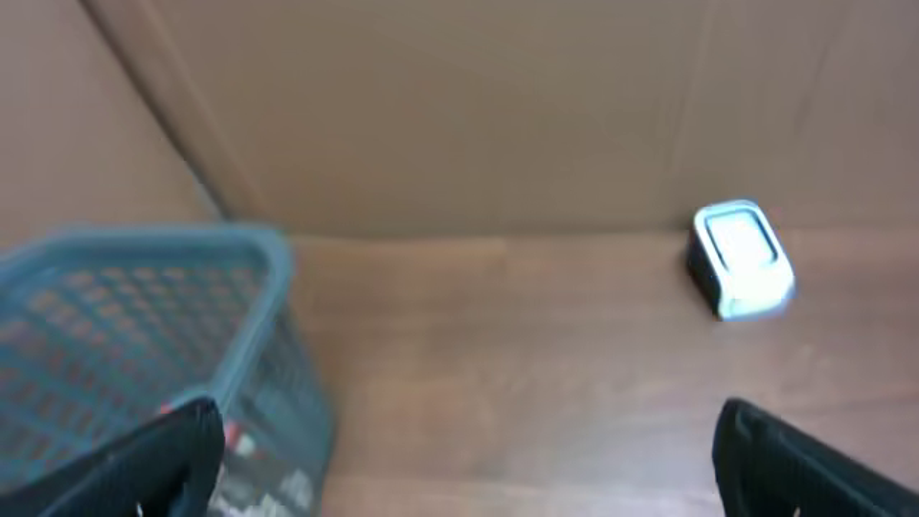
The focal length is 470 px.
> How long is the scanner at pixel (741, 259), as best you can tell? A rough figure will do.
0.16 meters.
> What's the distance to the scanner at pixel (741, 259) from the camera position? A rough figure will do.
0.59 meters.
